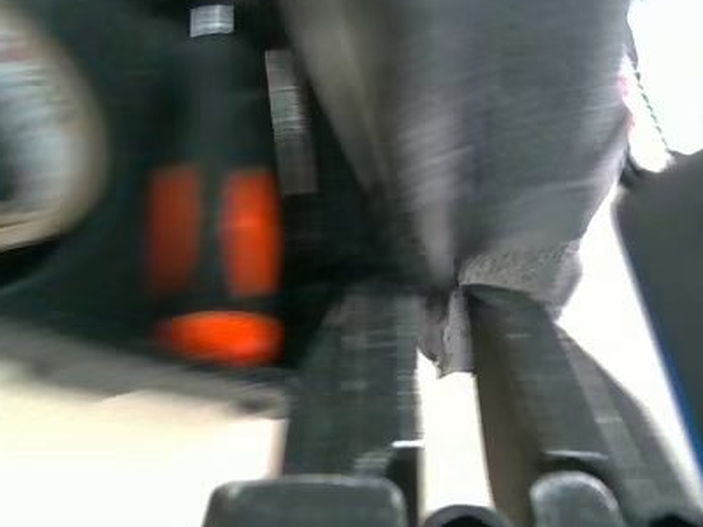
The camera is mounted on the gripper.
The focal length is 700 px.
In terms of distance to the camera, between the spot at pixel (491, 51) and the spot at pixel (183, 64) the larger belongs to the spot at pixel (183, 64).
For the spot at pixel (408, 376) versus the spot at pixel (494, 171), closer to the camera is the spot at pixel (408, 376).
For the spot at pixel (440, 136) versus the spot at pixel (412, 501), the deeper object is the spot at pixel (440, 136).
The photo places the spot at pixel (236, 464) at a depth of 15.4 cm.
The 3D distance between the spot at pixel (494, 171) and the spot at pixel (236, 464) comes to 8.9 cm.
